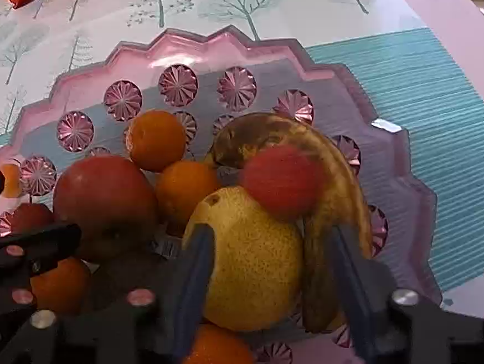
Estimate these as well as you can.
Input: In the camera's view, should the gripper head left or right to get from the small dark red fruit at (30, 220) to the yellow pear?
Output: right
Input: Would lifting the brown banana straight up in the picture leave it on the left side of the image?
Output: no
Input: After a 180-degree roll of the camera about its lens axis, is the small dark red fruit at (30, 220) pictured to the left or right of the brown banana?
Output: right
